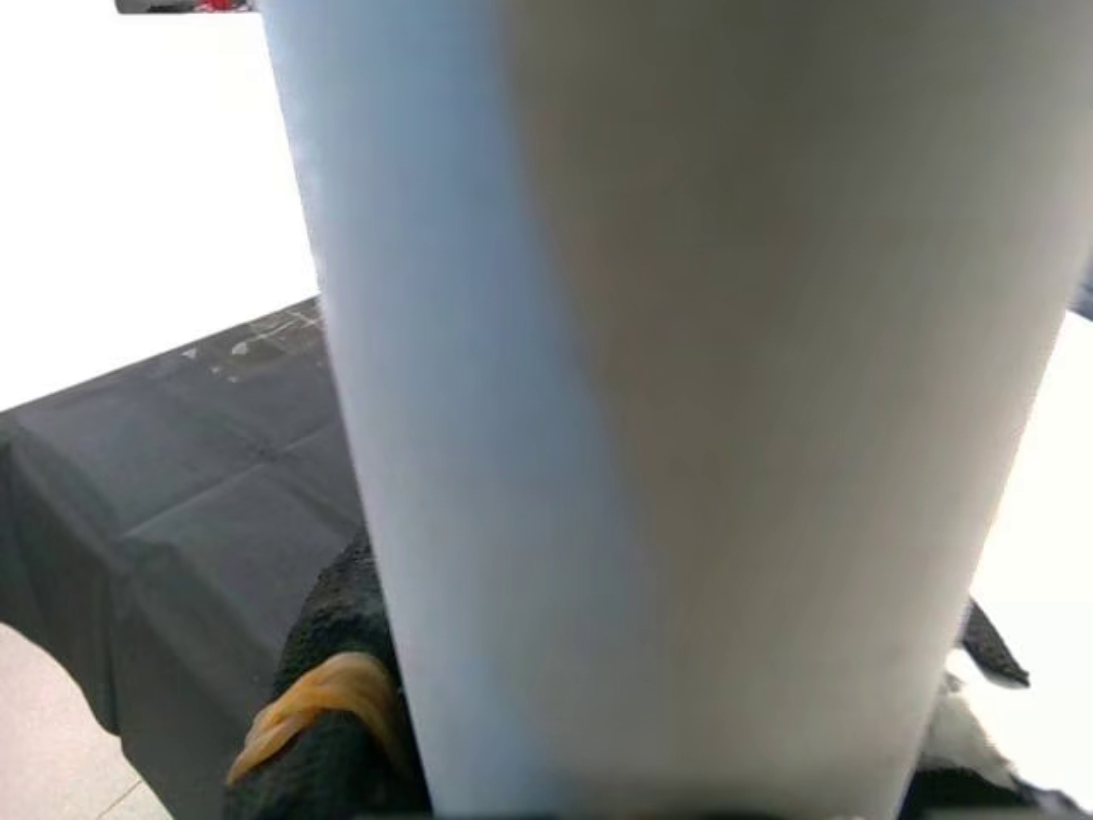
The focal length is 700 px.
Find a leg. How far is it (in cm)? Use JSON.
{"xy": [685, 376], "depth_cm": 4.3}
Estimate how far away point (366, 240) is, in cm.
4.6
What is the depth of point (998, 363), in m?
0.046
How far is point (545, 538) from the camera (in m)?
0.050
